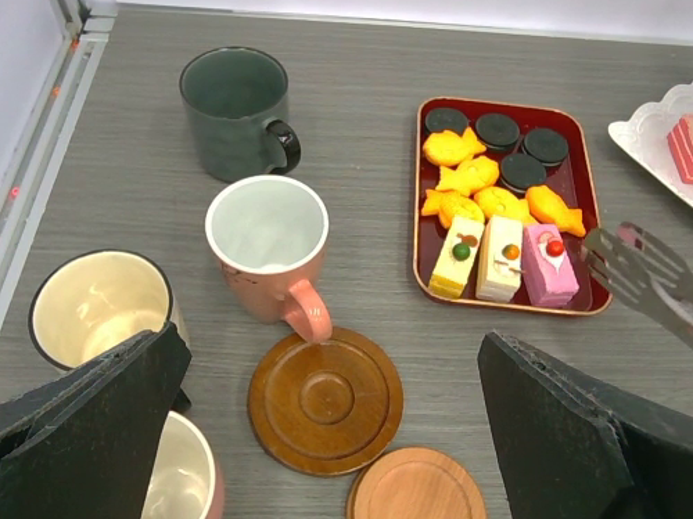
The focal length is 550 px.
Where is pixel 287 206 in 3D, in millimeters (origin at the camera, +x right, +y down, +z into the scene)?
(-43, -38, 399)

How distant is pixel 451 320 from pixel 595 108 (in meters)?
0.323

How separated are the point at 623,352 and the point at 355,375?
22.4cm

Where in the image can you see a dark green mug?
[237,112]

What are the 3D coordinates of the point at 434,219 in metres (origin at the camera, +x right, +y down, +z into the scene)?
(0.080, -0.036, 0.498)

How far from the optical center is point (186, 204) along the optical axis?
49.3cm

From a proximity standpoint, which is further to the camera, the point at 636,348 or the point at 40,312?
the point at 636,348

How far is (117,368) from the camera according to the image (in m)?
0.111

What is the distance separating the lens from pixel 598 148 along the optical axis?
565 mm

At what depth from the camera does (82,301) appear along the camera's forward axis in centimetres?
37.3

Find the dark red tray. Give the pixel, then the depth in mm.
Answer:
[580, 175], 529 mm

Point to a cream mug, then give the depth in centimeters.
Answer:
(106, 313), 39.7 centimeters

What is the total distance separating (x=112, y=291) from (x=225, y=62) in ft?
0.743

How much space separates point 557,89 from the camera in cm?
61.2

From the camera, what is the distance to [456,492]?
36.0 cm

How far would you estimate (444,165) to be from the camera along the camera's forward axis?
0.520 meters

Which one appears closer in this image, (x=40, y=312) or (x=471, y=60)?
(x=40, y=312)

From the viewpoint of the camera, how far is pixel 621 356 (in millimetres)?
437

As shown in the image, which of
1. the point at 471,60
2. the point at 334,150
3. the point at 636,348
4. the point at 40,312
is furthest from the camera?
the point at 471,60

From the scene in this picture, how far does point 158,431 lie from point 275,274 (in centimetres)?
21.2
